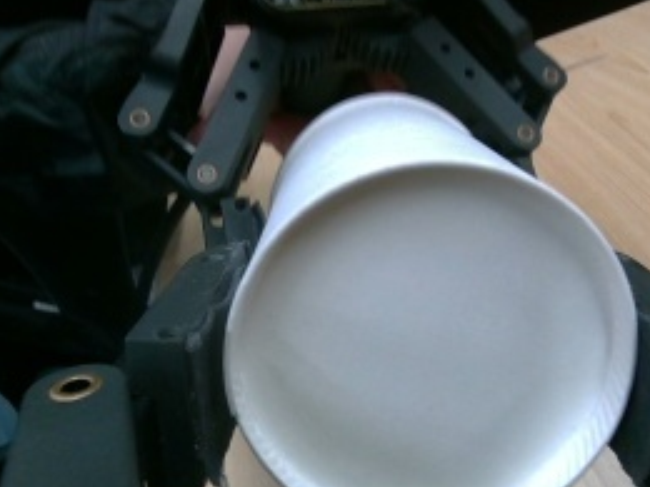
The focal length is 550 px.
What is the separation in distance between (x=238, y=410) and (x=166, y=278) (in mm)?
340

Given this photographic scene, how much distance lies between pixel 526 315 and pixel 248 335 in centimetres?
3.8

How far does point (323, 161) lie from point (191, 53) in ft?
0.273

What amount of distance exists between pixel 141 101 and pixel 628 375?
0.417 ft

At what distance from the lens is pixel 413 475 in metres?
0.075

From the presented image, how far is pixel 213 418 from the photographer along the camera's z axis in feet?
0.249

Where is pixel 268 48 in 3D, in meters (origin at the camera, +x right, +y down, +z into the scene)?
(-0.015, -0.054, 0.152)

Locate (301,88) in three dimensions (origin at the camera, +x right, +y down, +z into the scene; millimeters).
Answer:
(-7, -47, 168)

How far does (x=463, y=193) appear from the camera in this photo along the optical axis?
6.9 cm

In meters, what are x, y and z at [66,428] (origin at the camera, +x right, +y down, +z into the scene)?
(-0.029, 0.021, 0.062)

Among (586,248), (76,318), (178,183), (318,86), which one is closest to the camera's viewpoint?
(586,248)

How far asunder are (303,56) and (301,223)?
0.331ft

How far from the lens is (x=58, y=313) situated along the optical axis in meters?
0.346

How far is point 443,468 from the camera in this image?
0.075 meters

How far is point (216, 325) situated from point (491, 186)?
4.2 cm

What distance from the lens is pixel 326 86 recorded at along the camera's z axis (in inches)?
6.67

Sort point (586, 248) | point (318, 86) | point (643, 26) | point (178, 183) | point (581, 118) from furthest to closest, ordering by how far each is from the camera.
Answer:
1. point (643, 26)
2. point (581, 118)
3. point (318, 86)
4. point (178, 183)
5. point (586, 248)

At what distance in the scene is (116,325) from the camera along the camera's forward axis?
371 mm

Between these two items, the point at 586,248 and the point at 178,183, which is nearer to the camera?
the point at 586,248

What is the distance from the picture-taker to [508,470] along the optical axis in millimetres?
75

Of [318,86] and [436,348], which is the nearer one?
[436,348]

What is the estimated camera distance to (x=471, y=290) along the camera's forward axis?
0.237 ft
